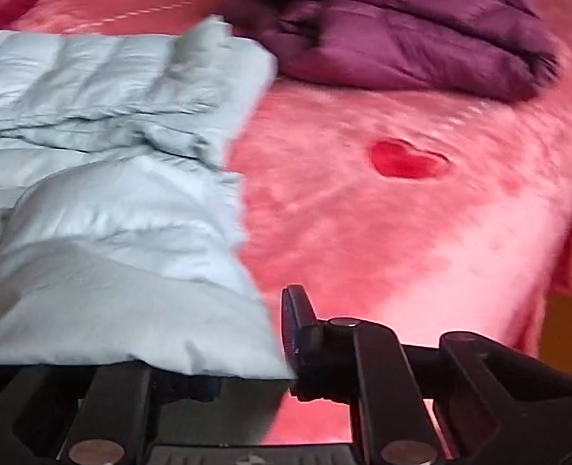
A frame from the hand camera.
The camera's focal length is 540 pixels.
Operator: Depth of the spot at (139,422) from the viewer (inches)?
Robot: 2.6
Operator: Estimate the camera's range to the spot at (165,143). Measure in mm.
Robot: 332
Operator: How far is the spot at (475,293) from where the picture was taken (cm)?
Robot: 34.3
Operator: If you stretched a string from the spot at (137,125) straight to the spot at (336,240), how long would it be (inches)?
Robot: 5.8
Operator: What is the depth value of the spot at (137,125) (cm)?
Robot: 33.3
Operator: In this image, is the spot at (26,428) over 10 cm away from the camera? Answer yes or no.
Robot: no
